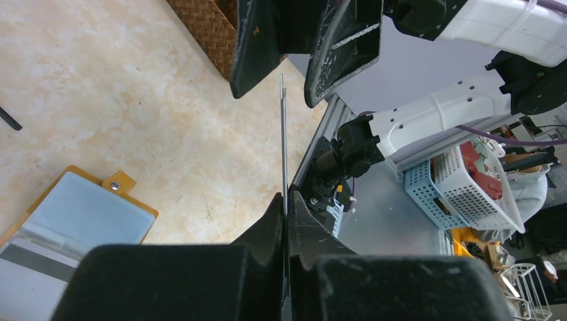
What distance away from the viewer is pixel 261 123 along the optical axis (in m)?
0.55

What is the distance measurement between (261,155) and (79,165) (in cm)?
27.1

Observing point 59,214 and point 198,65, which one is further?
point 198,65

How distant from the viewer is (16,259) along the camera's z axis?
241mm

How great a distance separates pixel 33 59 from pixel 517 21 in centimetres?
53.8

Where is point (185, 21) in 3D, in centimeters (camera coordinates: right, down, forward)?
(-18.7, -25.3, 52.1)

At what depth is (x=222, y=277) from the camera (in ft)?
0.10

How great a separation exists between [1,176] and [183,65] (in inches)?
11.54

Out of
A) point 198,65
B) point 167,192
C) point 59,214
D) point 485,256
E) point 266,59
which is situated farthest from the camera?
point 485,256

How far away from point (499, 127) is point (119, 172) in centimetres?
79.3

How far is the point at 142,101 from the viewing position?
0.40m

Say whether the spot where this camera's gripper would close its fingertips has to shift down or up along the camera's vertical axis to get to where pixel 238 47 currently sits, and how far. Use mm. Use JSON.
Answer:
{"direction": "up", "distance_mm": 89}

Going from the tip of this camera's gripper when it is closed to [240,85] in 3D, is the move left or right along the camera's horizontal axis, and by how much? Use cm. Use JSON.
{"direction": "left", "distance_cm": 3.0}

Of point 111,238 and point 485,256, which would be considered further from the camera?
point 485,256

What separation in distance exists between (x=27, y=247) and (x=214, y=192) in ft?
0.68

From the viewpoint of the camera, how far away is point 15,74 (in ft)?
1.02

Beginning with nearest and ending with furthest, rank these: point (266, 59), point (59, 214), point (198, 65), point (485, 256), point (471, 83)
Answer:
point (266, 59) < point (59, 214) < point (471, 83) < point (198, 65) < point (485, 256)

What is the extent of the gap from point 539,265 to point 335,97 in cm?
417.6

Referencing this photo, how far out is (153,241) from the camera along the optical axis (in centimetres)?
33.1

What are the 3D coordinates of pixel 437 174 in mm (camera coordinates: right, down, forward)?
(409, 37, 787)

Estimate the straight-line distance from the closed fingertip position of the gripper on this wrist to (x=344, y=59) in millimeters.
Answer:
98

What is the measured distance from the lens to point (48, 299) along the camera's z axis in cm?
24.3

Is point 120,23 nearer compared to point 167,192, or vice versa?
point 167,192

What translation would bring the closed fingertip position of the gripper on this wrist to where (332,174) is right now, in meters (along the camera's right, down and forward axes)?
(0.084, 0.007, 0.400)

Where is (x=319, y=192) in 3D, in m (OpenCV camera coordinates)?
(0.061, 0.062, 0.556)

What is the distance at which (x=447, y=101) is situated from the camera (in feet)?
1.43

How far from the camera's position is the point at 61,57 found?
0.35m
